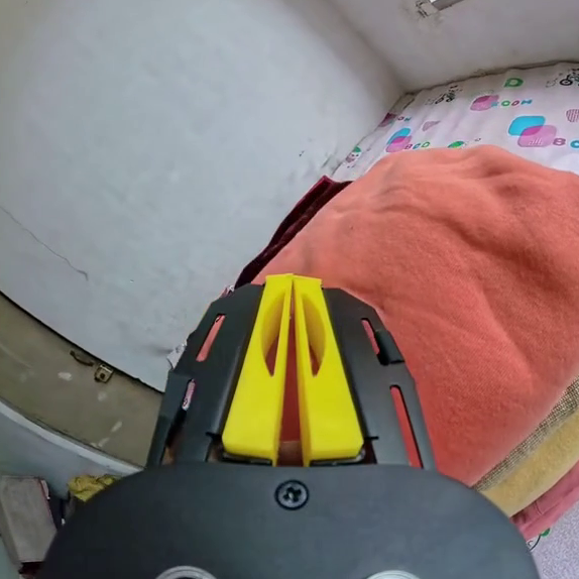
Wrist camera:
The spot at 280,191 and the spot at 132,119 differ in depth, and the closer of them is the spot at 132,119.
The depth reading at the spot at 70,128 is 1.12 m.
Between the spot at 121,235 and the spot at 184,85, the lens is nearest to the spot at 184,85.
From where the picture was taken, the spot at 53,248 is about 1.35 m away.
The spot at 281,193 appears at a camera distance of 1.72 m.
